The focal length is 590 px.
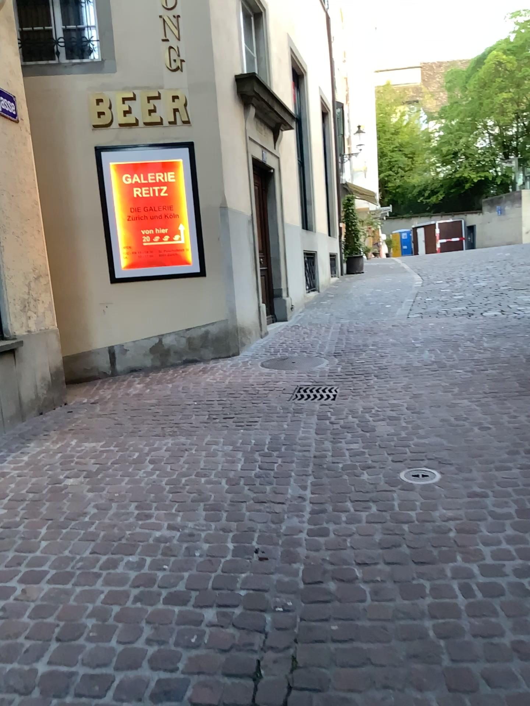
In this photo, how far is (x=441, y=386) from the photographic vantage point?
4.59 meters

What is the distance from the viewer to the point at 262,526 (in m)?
2.64

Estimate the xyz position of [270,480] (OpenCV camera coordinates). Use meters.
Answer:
(0.04, 0.73, 3.17)

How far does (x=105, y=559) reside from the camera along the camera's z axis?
2373 millimetres

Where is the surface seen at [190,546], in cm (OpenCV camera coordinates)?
(-31, 85, 247)

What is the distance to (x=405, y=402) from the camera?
4328 mm

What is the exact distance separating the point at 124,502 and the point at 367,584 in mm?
1321

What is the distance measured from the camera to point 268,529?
2.61 metres

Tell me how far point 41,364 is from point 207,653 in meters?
3.47

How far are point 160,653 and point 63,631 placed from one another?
36 centimetres

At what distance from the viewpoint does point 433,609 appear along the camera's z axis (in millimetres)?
1964

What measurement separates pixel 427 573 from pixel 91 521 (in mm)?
1502

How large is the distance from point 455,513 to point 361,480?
0.58 meters

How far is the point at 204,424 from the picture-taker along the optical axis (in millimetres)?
4230

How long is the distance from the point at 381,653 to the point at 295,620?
1.05ft

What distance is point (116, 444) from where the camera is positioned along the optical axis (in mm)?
3820

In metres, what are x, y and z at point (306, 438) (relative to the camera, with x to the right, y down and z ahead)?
(0.28, 0.61, 3.83)

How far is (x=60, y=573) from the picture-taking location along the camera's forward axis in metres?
2.28
